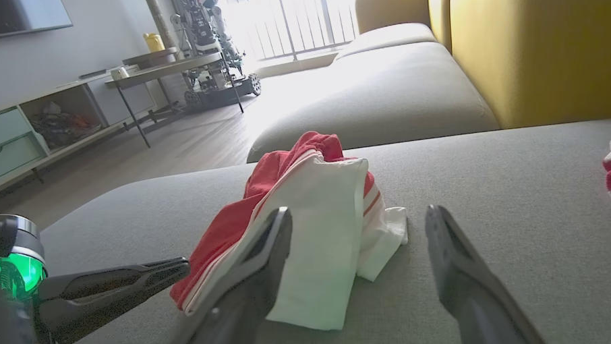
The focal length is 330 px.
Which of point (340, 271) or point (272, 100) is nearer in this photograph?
point (340, 271)

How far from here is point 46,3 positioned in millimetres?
2690

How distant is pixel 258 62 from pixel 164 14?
1118 mm

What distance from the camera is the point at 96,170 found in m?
2.287

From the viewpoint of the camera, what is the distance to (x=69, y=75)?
9.382 ft

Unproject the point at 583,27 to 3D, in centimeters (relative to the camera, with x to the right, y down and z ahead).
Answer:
(43.5, -23.0, 47.1)

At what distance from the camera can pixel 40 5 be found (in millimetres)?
2655

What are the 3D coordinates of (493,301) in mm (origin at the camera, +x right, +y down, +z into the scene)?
(41, 28, 67)

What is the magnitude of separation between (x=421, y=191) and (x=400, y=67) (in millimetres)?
832

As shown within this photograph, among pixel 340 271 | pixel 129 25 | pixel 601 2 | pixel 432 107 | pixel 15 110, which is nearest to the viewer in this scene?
pixel 340 271

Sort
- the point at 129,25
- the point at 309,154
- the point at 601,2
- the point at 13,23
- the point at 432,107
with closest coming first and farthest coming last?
the point at 309,154 → the point at 601,2 → the point at 432,107 → the point at 13,23 → the point at 129,25

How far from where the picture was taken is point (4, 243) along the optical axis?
0.781 feet

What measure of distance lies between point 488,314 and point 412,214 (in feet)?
0.834

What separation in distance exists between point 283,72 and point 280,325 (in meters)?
4.132

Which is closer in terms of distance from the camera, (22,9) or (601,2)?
(601,2)

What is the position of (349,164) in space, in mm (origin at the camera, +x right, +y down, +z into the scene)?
(34, -6, 253)

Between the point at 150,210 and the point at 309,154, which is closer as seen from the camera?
the point at 309,154

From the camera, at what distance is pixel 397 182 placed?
37.4 centimetres

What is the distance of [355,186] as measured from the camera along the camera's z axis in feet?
0.805

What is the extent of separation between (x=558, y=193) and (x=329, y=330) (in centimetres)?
24.2

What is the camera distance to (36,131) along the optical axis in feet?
7.881

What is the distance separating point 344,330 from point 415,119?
1.769 feet

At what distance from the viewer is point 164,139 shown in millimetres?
2589
